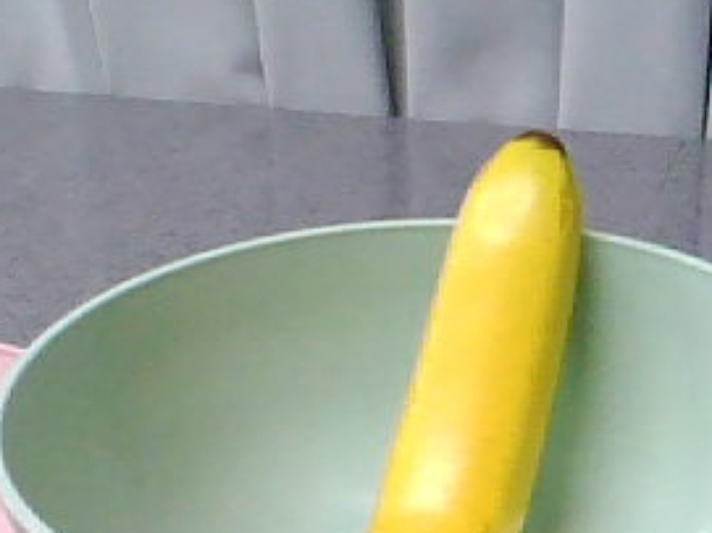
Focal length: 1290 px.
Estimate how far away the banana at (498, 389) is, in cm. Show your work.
Actual span ≈ 3.9 cm
Edge pixels: (415, 365), (551, 405)
Span in the image = √((551 − 415)² + (405 − 365)²) = 142 px
Depth = focal length × actual span ÷ span in the image = 1290 × 3.9 ÷ 142 = 35.4 cm
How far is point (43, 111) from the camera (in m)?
0.854
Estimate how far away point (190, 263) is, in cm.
36.7
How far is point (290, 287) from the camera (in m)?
0.386
